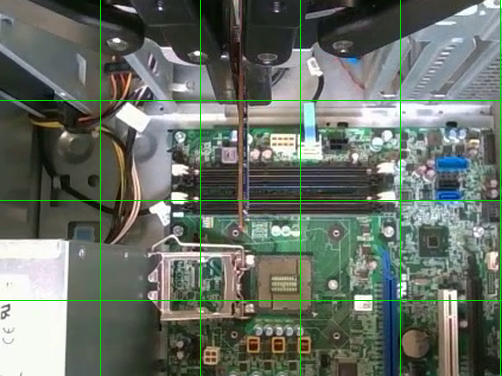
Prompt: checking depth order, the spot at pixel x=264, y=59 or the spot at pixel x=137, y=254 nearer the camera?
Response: spot at pixel x=264, y=59

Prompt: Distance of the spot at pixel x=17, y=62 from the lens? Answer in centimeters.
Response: 25.2

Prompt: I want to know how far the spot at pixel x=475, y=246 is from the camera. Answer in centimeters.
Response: 33.5

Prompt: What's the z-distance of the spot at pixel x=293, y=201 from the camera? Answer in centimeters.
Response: 34.8

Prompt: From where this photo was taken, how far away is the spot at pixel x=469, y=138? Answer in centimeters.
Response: 34.8

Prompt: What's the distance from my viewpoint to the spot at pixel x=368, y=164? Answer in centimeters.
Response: 35.2

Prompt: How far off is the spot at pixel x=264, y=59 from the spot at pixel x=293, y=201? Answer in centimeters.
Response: 22.9

